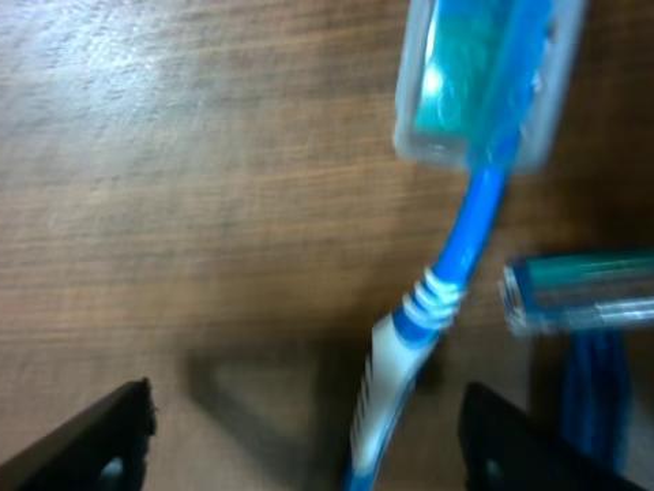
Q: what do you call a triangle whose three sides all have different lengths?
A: it's called a scalene triangle.
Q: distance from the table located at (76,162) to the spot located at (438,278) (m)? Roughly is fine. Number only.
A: 0.08
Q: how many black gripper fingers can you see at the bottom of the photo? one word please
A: two
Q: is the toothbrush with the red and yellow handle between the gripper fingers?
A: its handle is blue and white
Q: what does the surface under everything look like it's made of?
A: brown wood
